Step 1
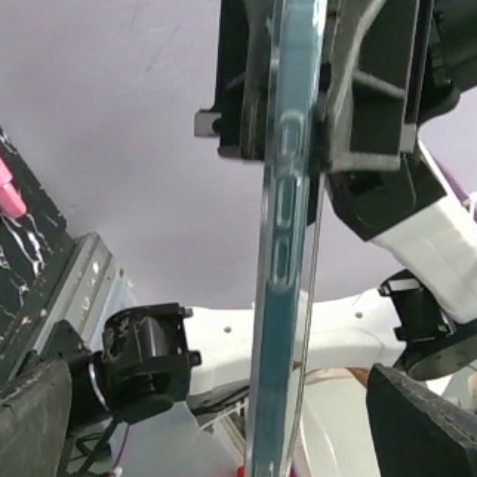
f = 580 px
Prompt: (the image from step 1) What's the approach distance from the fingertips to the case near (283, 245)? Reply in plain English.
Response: Close to 1.8 centimeters.

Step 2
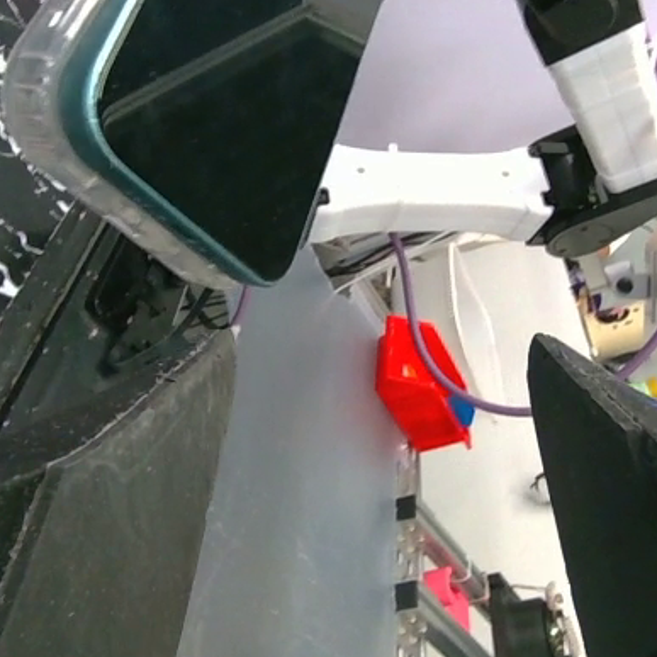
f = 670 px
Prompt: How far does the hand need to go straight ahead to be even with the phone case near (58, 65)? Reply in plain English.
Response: Roughly 0.8 centimeters.

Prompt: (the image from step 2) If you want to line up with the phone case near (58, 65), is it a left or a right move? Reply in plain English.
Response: Should be left.

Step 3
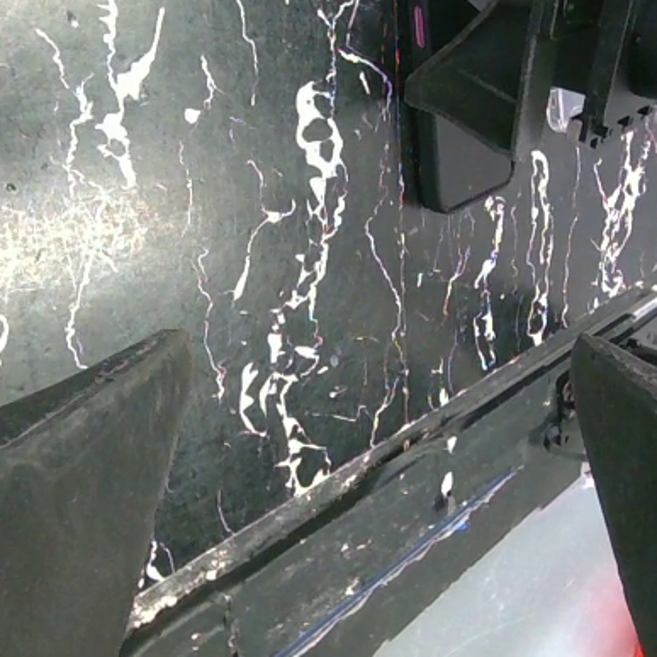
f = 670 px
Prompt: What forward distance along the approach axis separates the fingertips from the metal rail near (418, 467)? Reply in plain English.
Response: 8.9 centimeters along the approach axis.

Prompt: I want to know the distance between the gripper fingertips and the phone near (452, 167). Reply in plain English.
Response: The fingertips are 22.2 centimeters from the phone near (452, 167).

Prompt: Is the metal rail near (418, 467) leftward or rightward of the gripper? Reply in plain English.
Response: Right, no doubt.

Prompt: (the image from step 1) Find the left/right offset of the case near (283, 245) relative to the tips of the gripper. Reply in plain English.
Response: It's 1.6 centimeters right.

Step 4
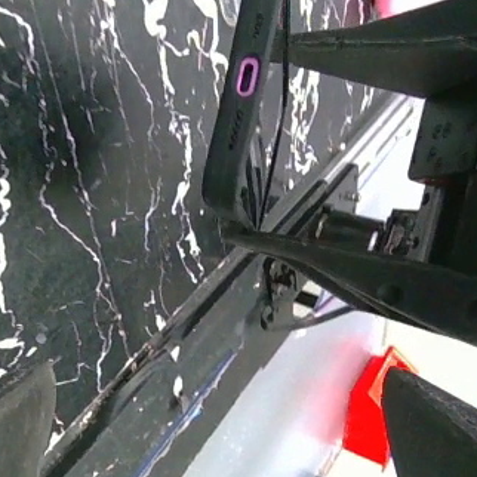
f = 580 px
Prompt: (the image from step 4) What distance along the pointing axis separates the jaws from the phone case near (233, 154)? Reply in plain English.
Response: Close to 5.9 centimeters.

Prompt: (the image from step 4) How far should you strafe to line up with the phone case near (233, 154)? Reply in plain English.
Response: 0.4 centimeters right, more or less.

